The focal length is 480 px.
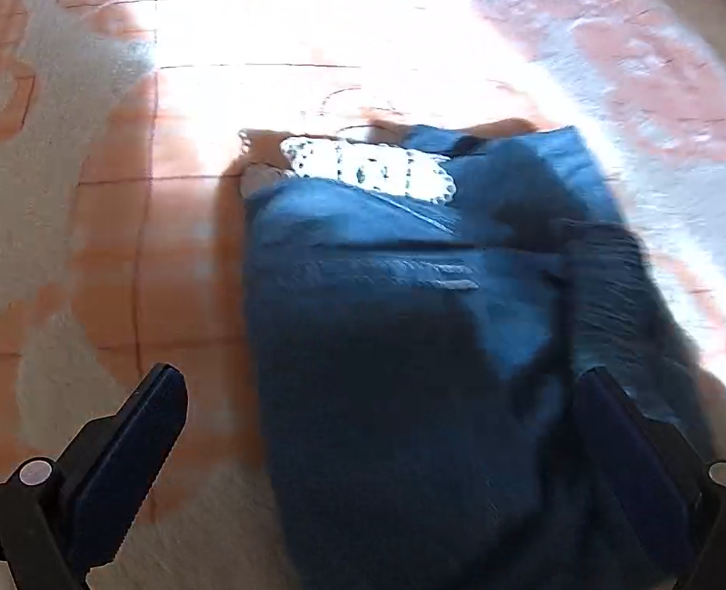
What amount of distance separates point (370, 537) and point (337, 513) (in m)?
0.01

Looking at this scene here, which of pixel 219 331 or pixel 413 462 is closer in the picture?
pixel 413 462

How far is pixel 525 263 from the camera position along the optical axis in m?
0.17

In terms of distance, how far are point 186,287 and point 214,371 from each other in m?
0.04

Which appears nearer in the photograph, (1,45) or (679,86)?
(1,45)

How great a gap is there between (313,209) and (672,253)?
8.41 inches

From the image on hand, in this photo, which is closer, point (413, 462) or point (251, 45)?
point (413, 462)

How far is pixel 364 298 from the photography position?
144mm

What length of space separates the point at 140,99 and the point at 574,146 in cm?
23.1

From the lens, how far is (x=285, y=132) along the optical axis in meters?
0.23

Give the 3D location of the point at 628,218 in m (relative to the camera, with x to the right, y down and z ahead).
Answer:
(0.154, -0.041, 0.247)

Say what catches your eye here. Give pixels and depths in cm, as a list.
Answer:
- folded denim pants (449, 364): 13.8 cm

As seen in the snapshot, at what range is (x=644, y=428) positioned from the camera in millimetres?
81

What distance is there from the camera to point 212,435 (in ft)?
0.51

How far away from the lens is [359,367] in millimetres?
136

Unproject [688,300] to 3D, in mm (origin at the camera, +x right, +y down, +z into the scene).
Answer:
(182, 8, 226)

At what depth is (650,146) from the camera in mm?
286

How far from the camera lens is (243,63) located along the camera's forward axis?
0.798ft
